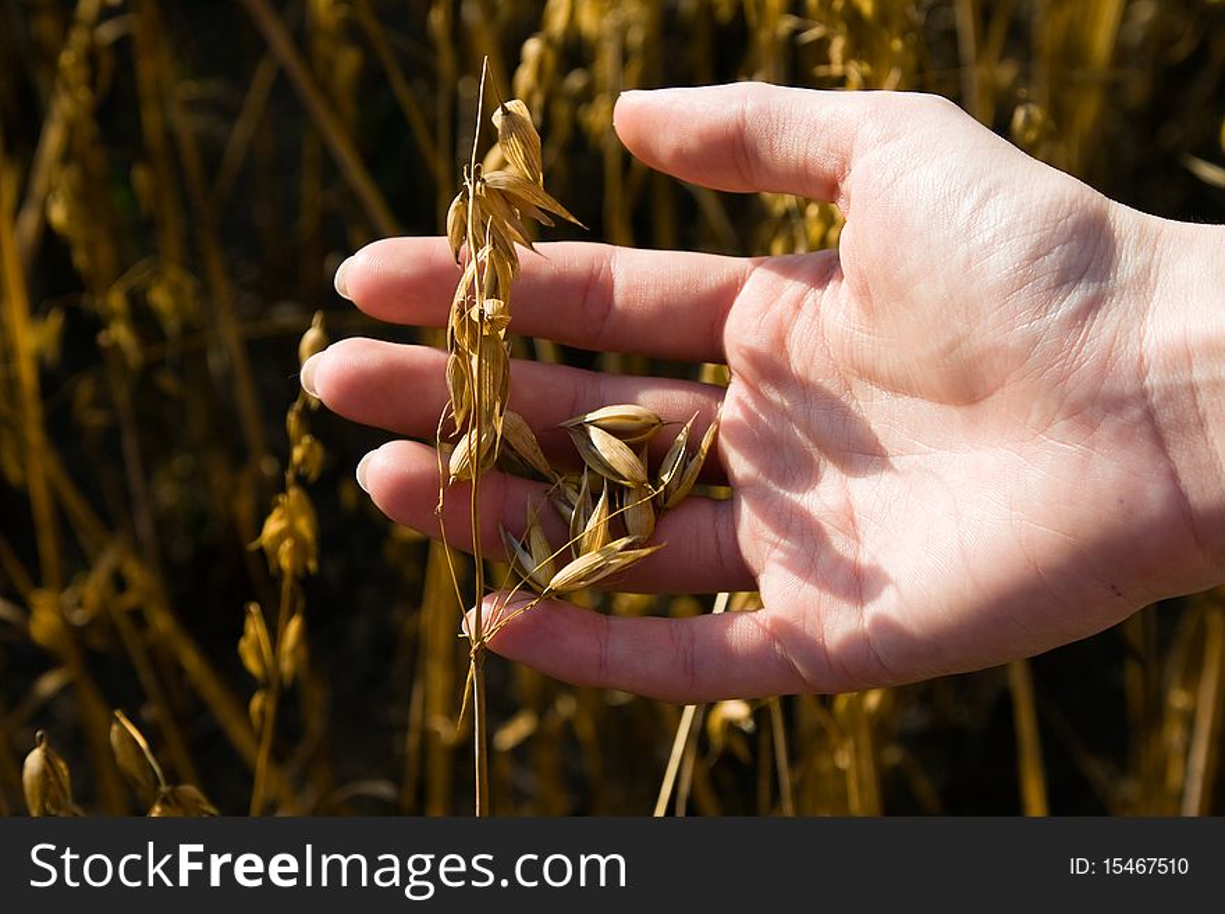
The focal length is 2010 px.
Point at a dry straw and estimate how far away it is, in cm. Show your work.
Location: (494, 426)
Endpoints: (483, 70), (483, 810)
Size in pixels = 810 − 70 = 740 px
Physical size ≈ 15.5 cm
Depth = focal length × physical size ÷ size in pixels = 2010 × 15.5 ÷ 740 = 42.1 cm
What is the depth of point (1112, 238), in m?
0.471
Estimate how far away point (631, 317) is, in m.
0.511
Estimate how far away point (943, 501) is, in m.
0.476
